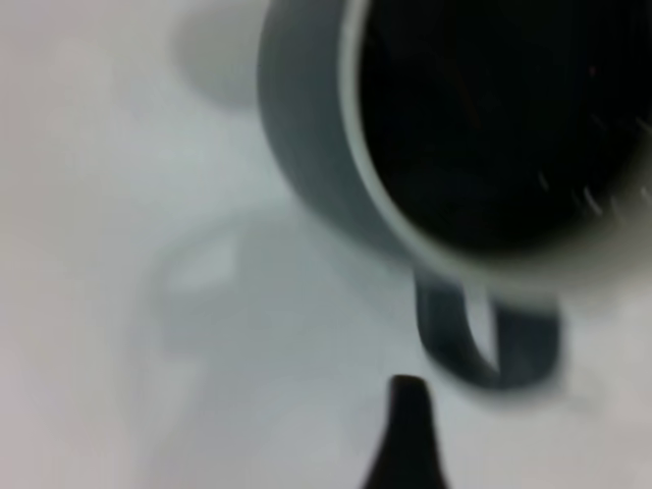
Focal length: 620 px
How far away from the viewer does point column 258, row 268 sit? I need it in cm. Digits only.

20.6

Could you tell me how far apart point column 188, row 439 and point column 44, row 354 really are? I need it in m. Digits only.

0.056

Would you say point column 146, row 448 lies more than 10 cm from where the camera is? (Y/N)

Y

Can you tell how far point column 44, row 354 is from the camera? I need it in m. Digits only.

0.200

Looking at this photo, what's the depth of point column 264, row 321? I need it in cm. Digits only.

21.1

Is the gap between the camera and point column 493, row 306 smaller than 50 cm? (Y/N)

Y

